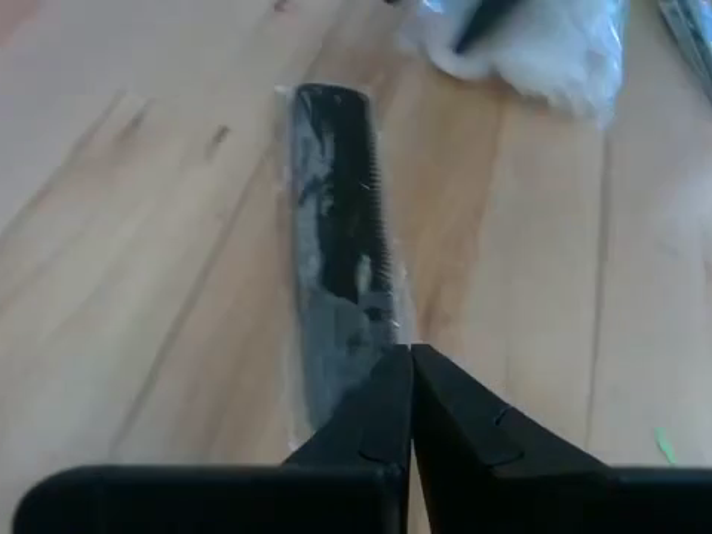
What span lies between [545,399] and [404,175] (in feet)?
0.285

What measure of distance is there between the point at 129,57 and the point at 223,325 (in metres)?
0.108

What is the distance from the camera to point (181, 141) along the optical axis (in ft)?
0.525

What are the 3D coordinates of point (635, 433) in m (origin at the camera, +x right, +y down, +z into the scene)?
(0.084, 0.050, 0.140)

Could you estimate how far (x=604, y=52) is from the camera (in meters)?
0.193

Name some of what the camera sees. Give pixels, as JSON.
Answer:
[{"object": "clear wrapper", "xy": [338, 236]}]

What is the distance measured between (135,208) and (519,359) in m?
0.125

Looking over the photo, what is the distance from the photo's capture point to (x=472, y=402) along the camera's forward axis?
0.241ft

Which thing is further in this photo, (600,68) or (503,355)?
(600,68)

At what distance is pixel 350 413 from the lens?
0.070 meters

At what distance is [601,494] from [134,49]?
0.644 ft

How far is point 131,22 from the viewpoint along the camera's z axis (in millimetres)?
181

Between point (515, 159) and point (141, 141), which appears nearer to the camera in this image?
point (141, 141)

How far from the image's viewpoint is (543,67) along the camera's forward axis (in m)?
0.185

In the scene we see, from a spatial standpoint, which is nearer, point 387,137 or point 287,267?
point 287,267

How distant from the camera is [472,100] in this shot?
194mm

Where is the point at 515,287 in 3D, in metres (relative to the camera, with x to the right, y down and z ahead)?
(0.053, 0.007, 0.156)

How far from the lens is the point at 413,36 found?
206 millimetres
